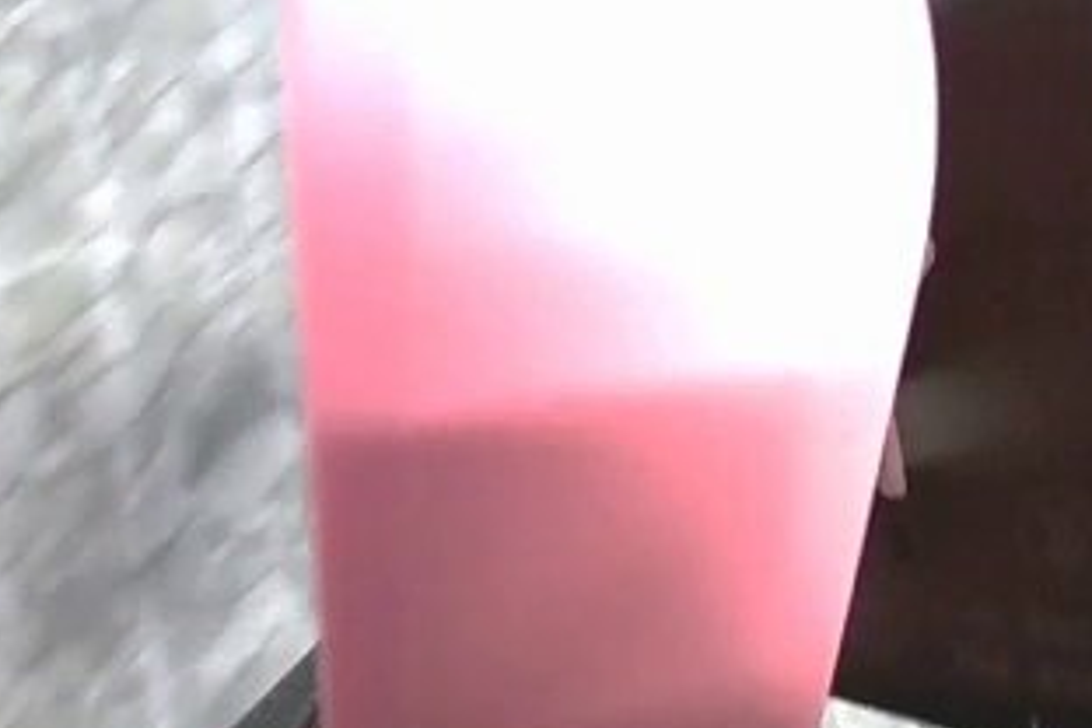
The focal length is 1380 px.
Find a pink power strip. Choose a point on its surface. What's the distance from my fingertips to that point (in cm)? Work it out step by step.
Where the fingertips would meet: pixel (556, 672), depth ~ 14.9 cm
Pink power strip: pixel (610, 117), depth ~ 6.0 cm
Ahead = object depth - fingertip depth = 6.0 - 14.9 = -8.9 cm
Right of the fingertips ~ 0.6 cm
Down from the fingertips ~ -3.5 cm
Distance = sqrt(ahead**2 + right**2 + down**2) = sqrt((-8.9)**2 + 0.6**2 + (-3.5)**2) = 9.6 cm
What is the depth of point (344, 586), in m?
0.069
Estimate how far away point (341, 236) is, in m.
0.060
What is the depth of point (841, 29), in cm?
6.2
